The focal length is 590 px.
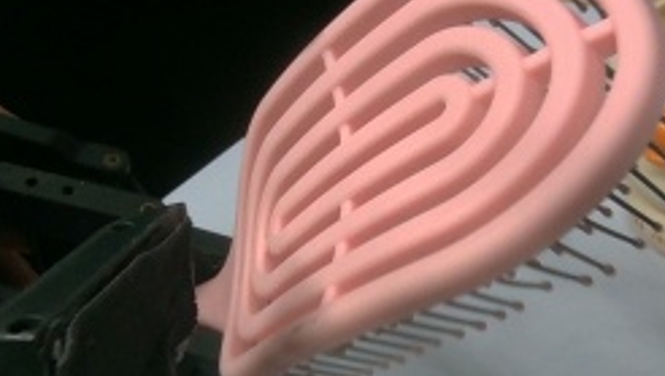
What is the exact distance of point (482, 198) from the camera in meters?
0.08

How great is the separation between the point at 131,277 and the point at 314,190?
0.176ft

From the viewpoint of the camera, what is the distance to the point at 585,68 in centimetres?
8.0

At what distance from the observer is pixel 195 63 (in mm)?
1081

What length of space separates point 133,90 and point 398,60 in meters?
1.02

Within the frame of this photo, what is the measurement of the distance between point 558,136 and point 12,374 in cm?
7.1

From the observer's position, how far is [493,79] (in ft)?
0.30

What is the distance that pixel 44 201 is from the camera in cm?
17.4

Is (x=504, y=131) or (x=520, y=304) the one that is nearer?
(x=504, y=131)

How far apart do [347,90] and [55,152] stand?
0.339ft

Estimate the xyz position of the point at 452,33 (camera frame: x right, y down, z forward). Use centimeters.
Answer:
(2.1, -2.7, 10.1)

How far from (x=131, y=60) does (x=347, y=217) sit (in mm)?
1015

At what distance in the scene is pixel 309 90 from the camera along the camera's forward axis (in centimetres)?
13.3

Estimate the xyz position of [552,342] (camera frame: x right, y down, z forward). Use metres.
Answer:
(0.101, 0.071, 0.260)

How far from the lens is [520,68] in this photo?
8.8 cm

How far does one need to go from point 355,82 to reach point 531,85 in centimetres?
4.4

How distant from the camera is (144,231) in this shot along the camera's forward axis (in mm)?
80

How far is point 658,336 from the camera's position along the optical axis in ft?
0.78

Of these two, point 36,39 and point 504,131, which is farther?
point 36,39

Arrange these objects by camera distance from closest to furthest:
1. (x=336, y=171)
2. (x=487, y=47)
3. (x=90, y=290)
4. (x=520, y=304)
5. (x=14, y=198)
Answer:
(x=90, y=290) < (x=487, y=47) < (x=336, y=171) < (x=14, y=198) < (x=520, y=304)

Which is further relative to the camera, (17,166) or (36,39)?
(36,39)

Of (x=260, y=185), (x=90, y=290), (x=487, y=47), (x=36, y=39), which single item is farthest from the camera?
(x=36, y=39)

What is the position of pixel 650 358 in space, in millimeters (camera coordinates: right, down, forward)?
(134, 72, 234)
